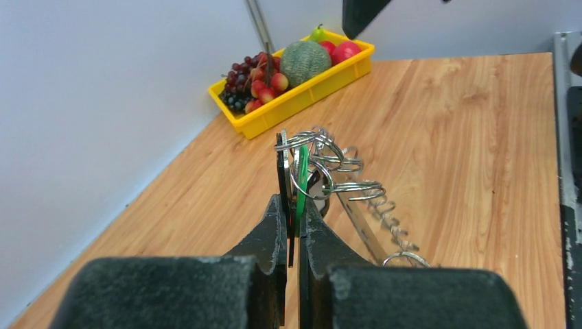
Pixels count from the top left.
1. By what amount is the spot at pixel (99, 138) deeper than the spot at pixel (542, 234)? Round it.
0.24 metres
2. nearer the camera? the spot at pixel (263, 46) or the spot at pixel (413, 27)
the spot at pixel (413, 27)
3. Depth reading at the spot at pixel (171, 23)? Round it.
0.68 metres
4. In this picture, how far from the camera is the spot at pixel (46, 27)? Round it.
0.50 metres
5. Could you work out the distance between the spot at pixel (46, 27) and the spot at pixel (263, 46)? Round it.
0.57 metres
